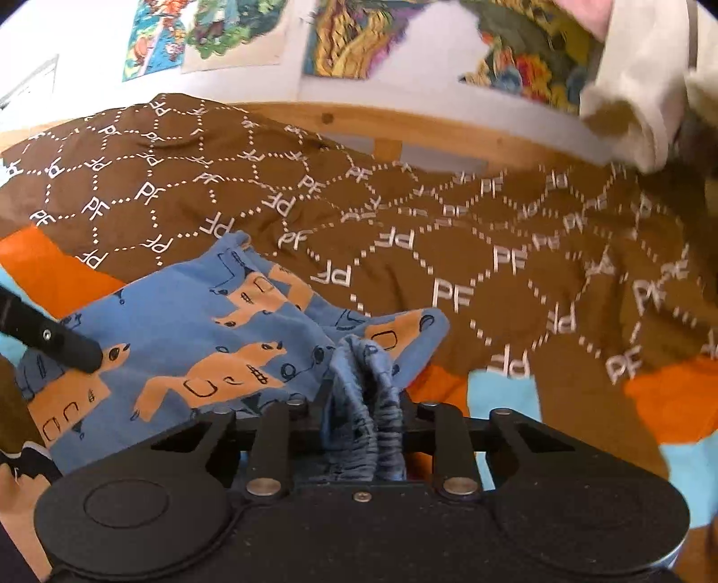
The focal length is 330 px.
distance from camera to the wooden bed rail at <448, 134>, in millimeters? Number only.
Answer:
478
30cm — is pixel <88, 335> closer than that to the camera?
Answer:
Yes
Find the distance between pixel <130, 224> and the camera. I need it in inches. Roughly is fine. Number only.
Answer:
12
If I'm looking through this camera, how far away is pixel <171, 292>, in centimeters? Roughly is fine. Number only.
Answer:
20
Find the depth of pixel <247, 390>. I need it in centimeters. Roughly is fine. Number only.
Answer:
15
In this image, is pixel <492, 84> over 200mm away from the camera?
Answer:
Yes
